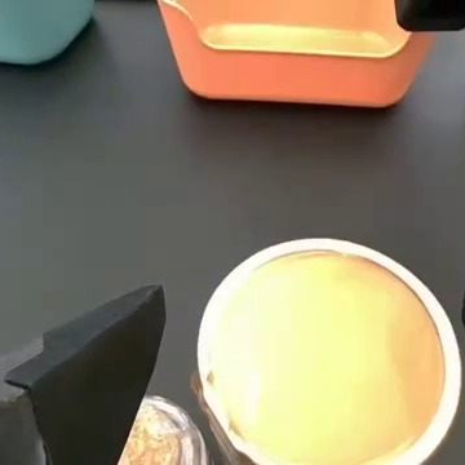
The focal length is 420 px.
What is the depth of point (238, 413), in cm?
8.4
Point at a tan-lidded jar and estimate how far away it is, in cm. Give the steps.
Pixel: (323, 283)
Endpoints: (198, 351), (457, 351)
Size in pixels = 457 - 198 = 259 px
True size: about 5.8 cm
Distance from the camera = focal length * true size / size in pixels = 420 * 5.8 / 259 = 9.4 cm
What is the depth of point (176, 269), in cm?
23.7
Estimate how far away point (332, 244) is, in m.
0.109
